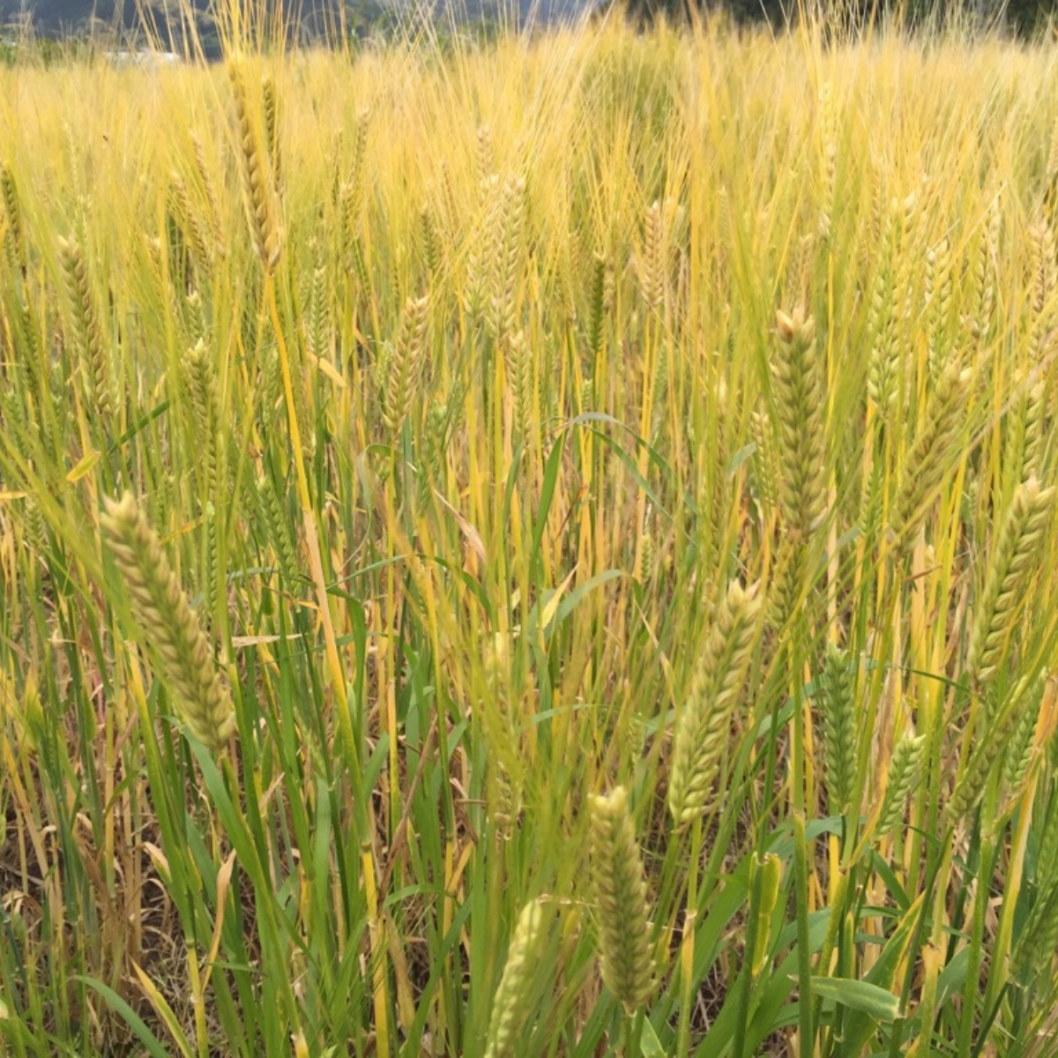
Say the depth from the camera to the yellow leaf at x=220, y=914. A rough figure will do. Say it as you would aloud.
Fifty-seven centimetres.
